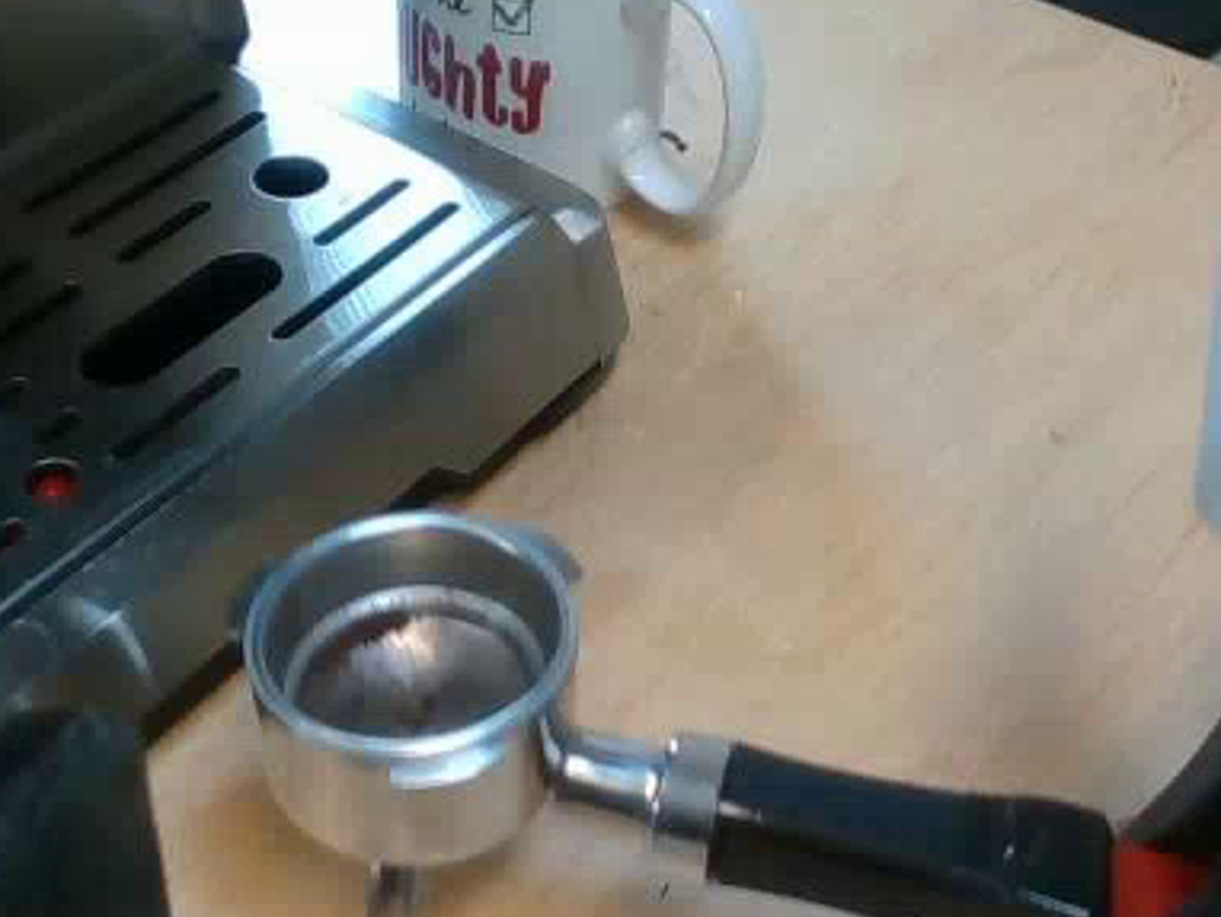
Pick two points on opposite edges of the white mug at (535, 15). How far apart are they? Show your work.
Real size: about 10.2 cm
Endpoints: (397, 15), (743, 15)
Size in the image = 743 - 397 = 346 px
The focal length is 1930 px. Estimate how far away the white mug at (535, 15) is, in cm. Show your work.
Depth = focal length * real size / size in the image = 1930 * 10.2 / 346 = 56.9 cm
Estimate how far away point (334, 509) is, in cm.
43.1
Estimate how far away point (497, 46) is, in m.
0.54
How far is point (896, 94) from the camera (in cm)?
64.9
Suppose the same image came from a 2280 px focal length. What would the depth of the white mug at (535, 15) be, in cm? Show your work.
Depth = focal length * real size / size in the image = 2280 * 10.2 / 346 = 67.2 cm
